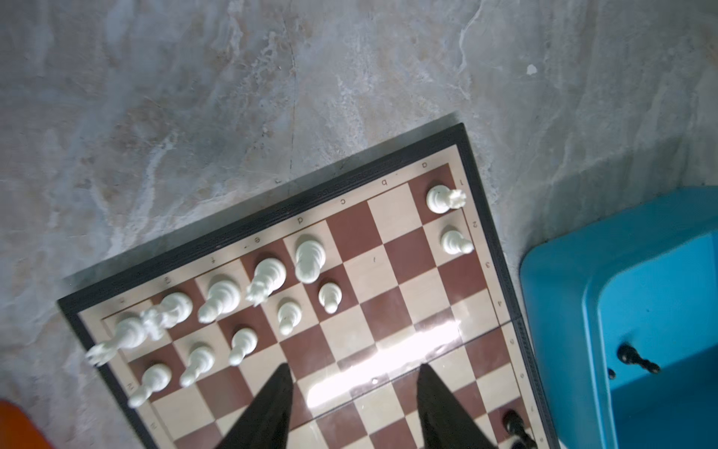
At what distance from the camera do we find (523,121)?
19.5 cm

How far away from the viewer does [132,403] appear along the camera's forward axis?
5.83 inches

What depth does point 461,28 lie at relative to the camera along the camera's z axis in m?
0.181

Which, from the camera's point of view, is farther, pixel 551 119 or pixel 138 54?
pixel 551 119

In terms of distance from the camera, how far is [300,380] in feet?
0.600

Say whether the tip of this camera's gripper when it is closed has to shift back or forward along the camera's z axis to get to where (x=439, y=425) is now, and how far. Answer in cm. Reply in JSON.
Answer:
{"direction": "back", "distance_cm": 2.1}

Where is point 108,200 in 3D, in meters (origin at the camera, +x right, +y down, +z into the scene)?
(-0.164, -0.019, 0.169)

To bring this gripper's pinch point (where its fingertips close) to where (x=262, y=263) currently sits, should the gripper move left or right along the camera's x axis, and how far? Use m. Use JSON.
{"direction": "left", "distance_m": 0.059}

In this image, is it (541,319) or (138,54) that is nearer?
(138,54)

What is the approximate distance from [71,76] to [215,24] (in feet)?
0.306

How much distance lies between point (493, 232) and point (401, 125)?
101 millimetres

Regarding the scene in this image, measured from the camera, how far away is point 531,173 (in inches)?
7.91

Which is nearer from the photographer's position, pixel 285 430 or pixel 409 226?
pixel 285 430

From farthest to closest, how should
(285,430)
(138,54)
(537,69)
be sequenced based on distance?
1. (537,69)
2. (138,54)
3. (285,430)

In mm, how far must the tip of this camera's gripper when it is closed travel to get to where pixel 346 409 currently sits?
121

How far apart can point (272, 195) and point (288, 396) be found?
12.5 cm

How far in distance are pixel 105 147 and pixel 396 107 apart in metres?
0.197

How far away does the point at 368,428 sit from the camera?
19.4 centimetres

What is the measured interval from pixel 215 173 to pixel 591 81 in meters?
0.291

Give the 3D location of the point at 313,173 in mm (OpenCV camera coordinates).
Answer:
(-29, -38, 182)

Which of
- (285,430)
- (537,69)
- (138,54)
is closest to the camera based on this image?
(285,430)

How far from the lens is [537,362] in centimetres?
21.9

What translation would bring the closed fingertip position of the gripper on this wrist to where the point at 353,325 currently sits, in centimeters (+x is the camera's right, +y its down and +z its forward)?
(0.1, 1.3, 8.9)

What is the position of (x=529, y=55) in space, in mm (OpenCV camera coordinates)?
(132, -123, 189)

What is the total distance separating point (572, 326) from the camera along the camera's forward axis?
0.557ft

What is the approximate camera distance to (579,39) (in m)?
0.192

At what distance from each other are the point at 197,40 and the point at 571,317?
0.299m
